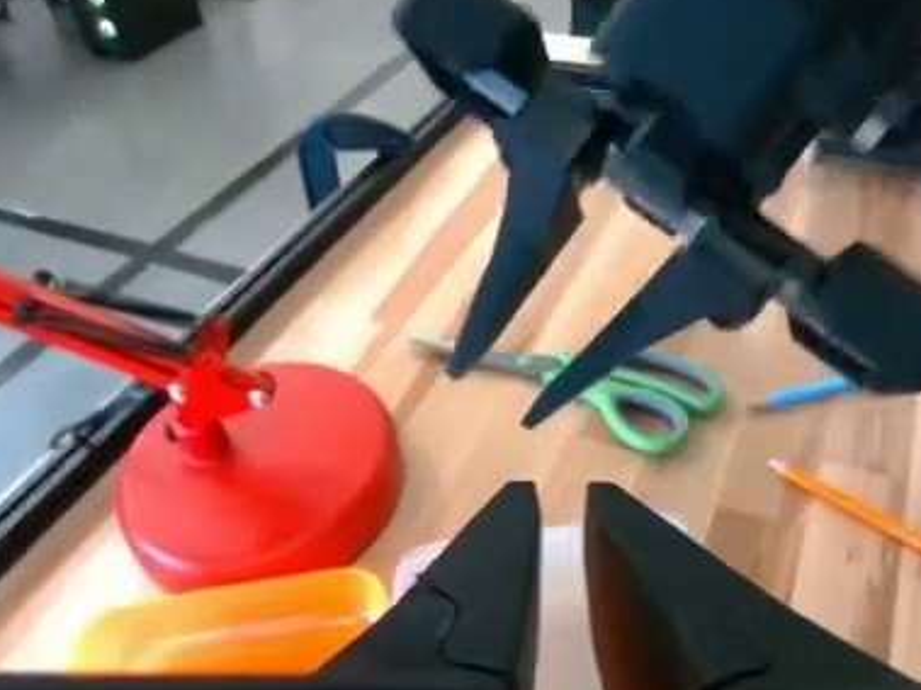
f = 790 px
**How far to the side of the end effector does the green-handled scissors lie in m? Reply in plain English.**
Taken left-right from the claw, the green-handled scissors is located 0.085 metres right.

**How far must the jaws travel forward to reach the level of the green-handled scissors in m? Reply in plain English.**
Depth-wise, along the approach, the green-handled scissors lies in front of the fingers by 0.335 metres.

